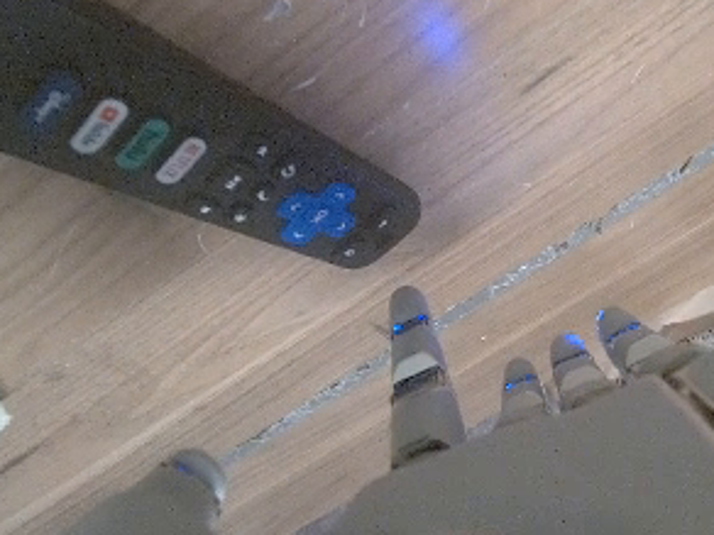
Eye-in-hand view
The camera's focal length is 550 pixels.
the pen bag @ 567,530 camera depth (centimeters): Pen bag not visible
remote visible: Y
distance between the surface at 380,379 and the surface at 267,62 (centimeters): 25
